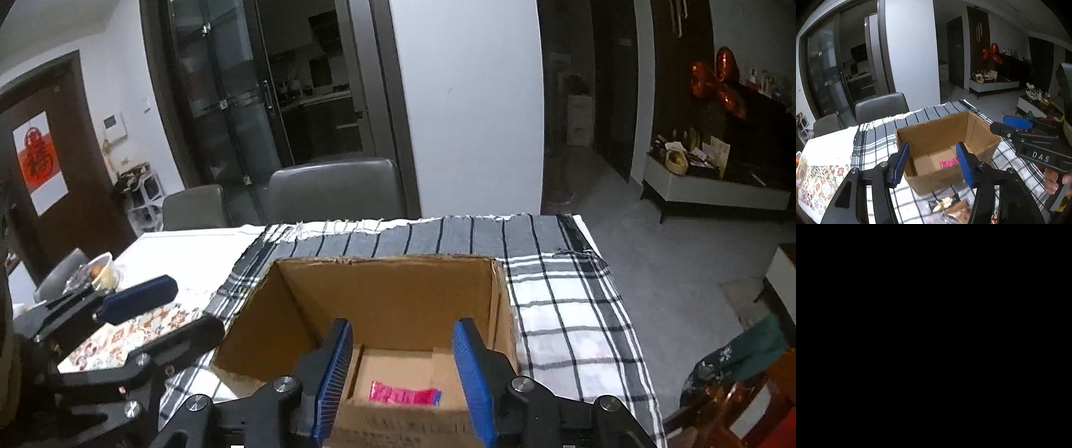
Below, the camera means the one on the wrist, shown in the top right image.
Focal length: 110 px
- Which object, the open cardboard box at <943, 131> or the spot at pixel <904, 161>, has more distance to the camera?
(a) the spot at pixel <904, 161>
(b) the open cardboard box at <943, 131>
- b
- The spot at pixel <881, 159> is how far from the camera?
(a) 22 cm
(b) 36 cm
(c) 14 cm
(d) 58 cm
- b
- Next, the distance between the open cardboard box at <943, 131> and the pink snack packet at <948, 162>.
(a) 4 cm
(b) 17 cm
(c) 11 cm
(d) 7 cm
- c
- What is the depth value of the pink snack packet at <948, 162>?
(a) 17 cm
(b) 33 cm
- b
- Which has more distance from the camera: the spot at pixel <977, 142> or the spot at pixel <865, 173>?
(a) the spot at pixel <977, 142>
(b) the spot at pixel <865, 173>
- a
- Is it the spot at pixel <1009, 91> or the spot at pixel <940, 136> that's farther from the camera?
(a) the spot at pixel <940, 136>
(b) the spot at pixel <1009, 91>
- b
